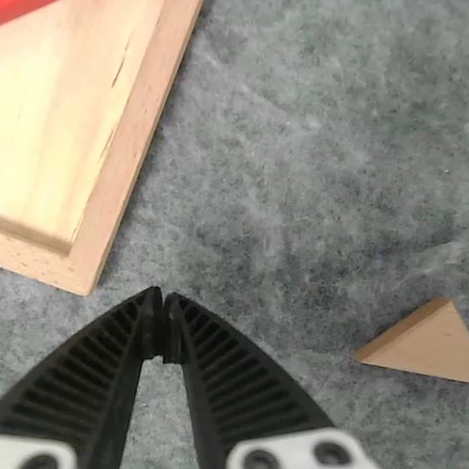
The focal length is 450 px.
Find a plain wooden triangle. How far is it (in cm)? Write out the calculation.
Location: (429, 344)
Endpoints: (426, 374), (440, 298)
Size in pixels = √((440 - 426)² + (374 - 298)²) = 77 px
Real size ≈ 2.4 cm
Distance from the camera = focal length × real size / size in pixels = 450 × 2.4 / 77 = 14.0 cm
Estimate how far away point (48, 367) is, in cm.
9.3
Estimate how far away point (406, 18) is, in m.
0.143
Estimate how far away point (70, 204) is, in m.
0.138
